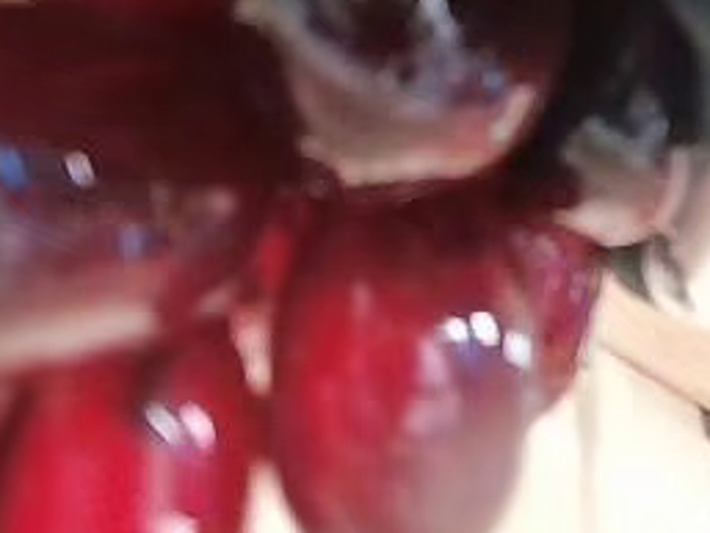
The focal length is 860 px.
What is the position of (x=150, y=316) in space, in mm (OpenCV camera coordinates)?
(-16, 4, 71)

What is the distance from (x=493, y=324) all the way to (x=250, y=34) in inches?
1.28

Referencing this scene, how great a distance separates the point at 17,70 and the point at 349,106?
0.079ft

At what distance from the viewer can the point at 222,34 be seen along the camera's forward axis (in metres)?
0.072

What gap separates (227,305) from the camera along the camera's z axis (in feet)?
0.259

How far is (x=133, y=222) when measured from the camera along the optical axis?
0.066m

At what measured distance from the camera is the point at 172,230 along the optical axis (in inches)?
2.69

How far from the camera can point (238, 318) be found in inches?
3.22

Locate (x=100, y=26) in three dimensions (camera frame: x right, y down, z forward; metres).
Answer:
(-0.020, -0.019, 0.071)

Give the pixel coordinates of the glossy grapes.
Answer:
[189,238]

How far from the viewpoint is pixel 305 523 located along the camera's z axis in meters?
0.082

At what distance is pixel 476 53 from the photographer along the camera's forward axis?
0.064 meters

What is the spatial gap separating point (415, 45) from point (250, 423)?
3.9cm

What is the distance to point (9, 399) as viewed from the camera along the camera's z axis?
0.080 m
